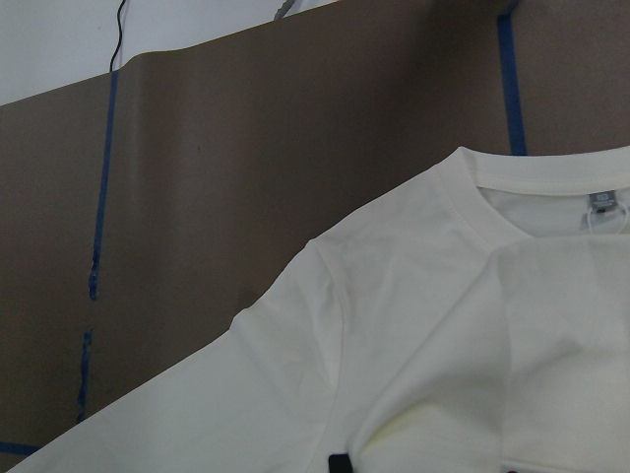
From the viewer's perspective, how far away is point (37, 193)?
0.470 m

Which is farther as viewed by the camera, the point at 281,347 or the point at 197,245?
the point at 197,245

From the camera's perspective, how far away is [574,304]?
0.246 m

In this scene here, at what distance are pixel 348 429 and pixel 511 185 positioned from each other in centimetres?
18.1

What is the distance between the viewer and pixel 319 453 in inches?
11.08

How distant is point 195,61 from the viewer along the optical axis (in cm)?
43.0

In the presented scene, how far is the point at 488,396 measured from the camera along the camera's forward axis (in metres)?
0.243

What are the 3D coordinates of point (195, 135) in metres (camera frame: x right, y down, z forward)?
(-0.108, -0.089, 0.407)

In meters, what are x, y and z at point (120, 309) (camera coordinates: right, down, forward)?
(-0.167, 0.064, 0.388)

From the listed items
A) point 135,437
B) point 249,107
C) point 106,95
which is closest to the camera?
point 135,437

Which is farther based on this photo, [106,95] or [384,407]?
[106,95]

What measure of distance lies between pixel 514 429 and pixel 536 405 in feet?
0.057

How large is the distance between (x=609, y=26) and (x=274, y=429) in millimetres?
345

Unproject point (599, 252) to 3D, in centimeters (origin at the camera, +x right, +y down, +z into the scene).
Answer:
(15.7, 1.0, 25.1)

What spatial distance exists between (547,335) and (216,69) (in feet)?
1.133

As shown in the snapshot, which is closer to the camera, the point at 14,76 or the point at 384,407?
the point at 384,407

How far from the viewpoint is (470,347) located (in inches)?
9.58

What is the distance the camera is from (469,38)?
32.9 cm

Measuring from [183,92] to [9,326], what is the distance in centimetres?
28.0

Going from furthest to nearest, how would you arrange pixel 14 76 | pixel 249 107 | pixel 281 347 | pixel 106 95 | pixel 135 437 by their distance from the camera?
1. pixel 14 76
2. pixel 106 95
3. pixel 249 107
4. pixel 135 437
5. pixel 281 347

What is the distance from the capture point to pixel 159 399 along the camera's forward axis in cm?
34.8

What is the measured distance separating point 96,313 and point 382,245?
0.259 m

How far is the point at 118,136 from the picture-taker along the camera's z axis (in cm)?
44.4
